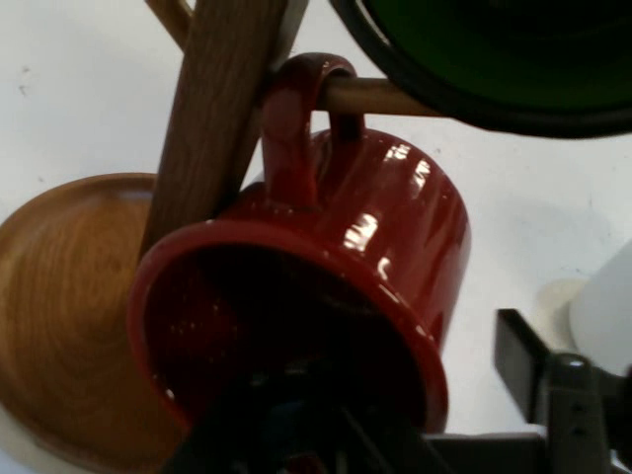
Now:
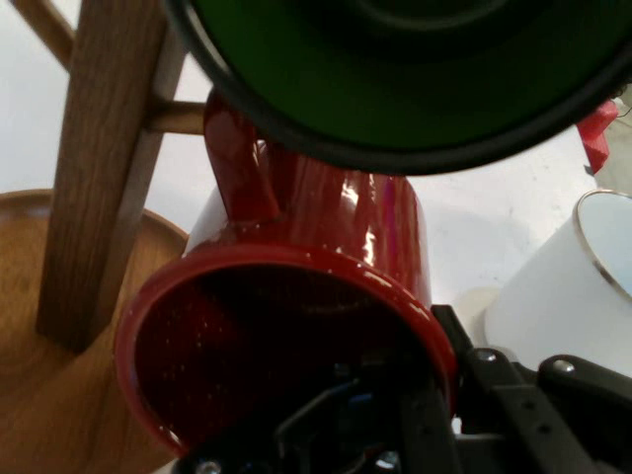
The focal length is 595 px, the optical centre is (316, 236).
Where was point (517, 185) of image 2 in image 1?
[596, 175]
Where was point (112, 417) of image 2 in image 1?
hidden
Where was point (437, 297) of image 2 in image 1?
[518, 289]
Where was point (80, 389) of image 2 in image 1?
hidden
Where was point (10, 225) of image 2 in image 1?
[101, 206]
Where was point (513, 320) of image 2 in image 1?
[602, 314]
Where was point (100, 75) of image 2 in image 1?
[217, 48]
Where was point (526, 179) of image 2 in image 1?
[605, 169]
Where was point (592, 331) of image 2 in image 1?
out of view
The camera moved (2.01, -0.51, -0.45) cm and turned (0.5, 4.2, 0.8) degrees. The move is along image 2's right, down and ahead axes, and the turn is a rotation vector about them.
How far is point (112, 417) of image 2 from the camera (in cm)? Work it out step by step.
Match in image 1: hidden, so can't triangulate
Depth: about 24.3 cm
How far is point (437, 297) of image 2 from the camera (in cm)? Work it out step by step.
Match in image 1: (518, 289)
Lens distortion: small
Corrected for the turn = (518, 289) rotated by (-0.5, -4.2, -0.8) degrees = (471, 291)
Shift in x = 471 - 437 = 34 px
Pixels from centre = 471 - 316 = 155 px
Depth = (focal length * move right - pixels from centre * move ahead) / shift = (595 * 2.01 - 155 * (-0.45)) / 34 = (1195.95 - (-69.75)) / 34 = 1265.7 / 34 = 37.2 cm
